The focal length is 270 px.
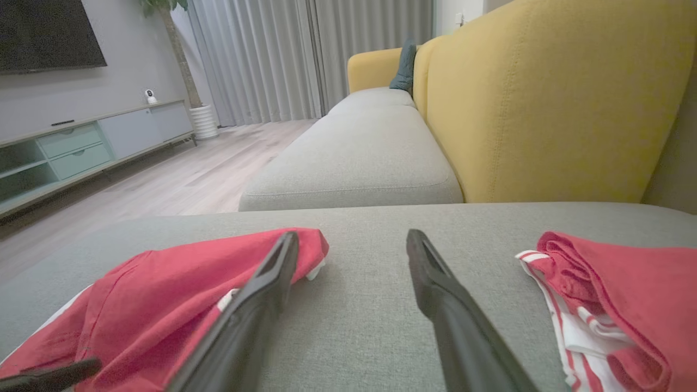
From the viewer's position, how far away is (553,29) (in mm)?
388

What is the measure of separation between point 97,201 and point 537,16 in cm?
248.8

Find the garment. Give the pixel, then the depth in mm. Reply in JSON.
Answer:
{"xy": [164, 294], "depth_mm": 216}

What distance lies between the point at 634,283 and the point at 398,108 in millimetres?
1363

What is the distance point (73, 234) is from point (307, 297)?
183.7cm

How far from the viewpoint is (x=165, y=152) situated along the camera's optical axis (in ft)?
9.577

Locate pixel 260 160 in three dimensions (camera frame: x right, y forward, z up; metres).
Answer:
(-0.715, 2.168, 0.466)

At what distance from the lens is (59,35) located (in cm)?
189.6

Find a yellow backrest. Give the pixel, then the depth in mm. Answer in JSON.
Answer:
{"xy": [544, 109], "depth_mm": 432}

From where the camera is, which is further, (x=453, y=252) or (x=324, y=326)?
(x=453, y=252)

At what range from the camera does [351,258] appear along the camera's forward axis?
0.318 metres

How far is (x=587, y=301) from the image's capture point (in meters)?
0.199

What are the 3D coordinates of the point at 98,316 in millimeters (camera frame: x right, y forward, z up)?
(-199, 205, -78)

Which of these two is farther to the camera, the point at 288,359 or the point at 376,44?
the point at 376,44

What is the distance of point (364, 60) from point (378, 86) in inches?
10.76

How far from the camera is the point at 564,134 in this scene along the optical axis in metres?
0.443

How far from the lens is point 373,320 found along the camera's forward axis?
23.9 cm

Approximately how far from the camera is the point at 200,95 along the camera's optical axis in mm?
3380

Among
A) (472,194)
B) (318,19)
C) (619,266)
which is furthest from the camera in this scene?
(318,19)
